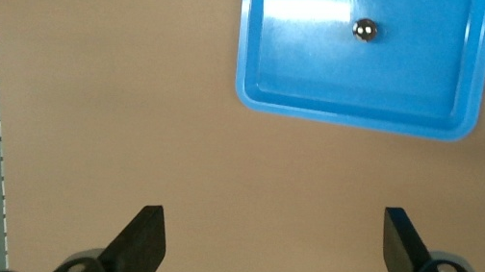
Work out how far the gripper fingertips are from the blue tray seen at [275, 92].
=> 406 mm
